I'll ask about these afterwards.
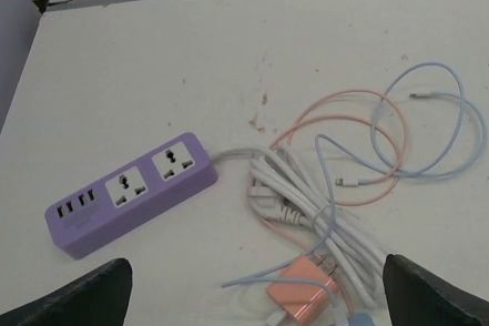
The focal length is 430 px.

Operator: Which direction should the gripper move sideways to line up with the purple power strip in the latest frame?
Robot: left
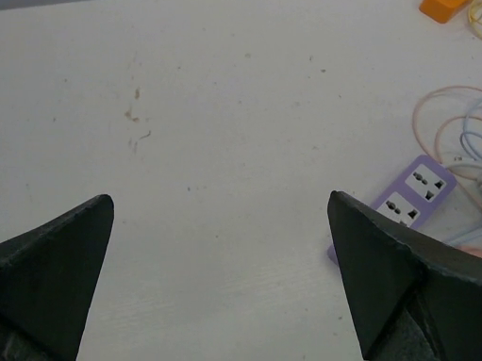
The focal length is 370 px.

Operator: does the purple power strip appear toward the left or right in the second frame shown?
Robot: right
